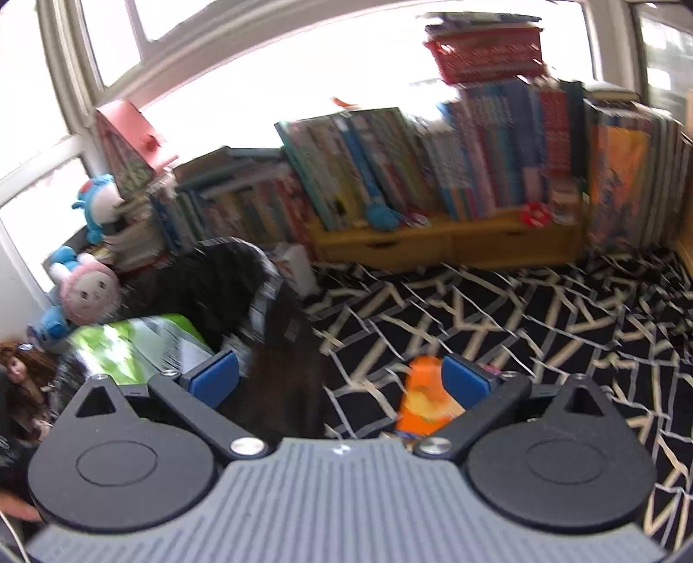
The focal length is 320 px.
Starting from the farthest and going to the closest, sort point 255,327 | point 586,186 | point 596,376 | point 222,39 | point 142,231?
point 142,231 > point 222,39 > point 586,186 > point 596,376 > point 255,327

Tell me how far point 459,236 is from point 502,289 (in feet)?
0.40

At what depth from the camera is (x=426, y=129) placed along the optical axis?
46.7cm

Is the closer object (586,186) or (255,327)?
(255,327)

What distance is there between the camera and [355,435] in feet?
1.20

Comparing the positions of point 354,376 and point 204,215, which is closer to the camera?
point 354,376

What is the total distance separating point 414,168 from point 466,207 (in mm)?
116

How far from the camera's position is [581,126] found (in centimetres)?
36.8

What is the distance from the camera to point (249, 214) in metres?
0.64

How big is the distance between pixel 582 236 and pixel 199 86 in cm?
87.8

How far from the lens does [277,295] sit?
9.06 inches

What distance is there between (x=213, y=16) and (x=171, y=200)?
432 millimetres

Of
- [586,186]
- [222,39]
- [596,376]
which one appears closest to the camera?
[596,376]

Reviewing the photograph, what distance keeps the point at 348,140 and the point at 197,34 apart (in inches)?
17.91

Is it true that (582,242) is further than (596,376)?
Yes

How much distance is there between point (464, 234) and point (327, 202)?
0.26m

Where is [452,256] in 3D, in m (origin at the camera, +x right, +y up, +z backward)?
(0.193, 0.039, -0.554)

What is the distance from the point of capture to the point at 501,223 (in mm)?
504

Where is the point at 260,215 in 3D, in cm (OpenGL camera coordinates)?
(-17.0, 12.7, -64.1)

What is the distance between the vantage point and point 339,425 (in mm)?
387

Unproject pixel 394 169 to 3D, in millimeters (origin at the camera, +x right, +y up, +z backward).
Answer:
(91, 197, -559)

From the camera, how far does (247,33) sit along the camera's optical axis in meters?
0.51

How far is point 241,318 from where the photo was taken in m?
0.39
